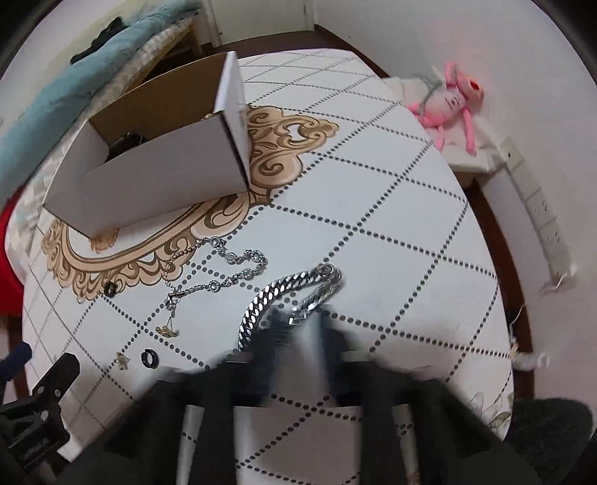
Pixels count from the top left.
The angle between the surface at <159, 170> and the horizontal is 89 degrees.
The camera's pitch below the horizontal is 67 degrees.
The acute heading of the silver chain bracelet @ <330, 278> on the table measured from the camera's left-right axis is 28 degrees.
